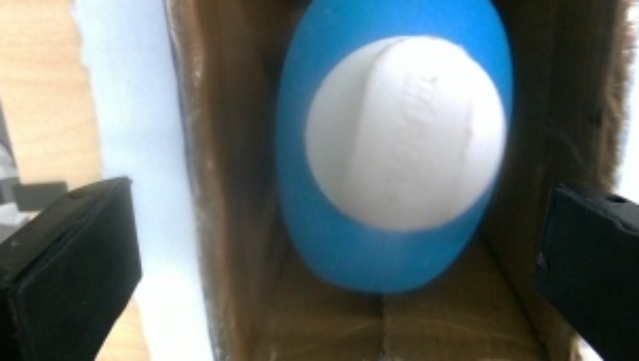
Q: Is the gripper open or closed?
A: Open
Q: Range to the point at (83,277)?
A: About 72 millimetres
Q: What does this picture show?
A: Seen from above between two black gripper fingers, a blue bottle with a round white cap stands inside an open brown cardboard box.
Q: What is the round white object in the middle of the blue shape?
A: A bottle cap
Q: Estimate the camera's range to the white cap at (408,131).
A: About 71 millimetres
